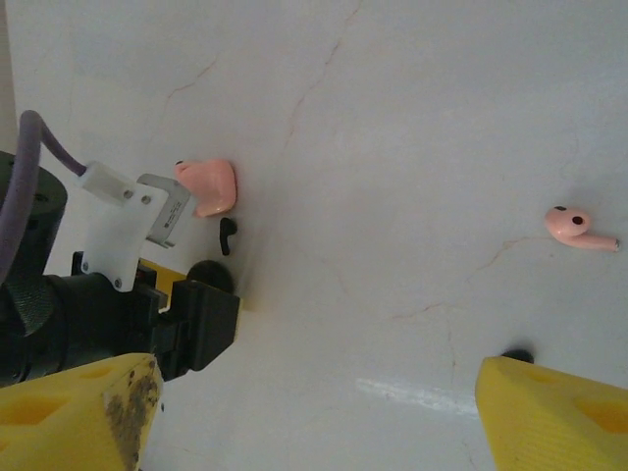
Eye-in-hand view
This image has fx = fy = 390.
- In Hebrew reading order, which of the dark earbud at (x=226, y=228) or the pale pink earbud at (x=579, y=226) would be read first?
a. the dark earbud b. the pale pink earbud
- b
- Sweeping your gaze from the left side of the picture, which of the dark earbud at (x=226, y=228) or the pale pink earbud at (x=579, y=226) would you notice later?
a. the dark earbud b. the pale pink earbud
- b
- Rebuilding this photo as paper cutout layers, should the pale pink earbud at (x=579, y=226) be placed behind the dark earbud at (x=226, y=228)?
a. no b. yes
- a
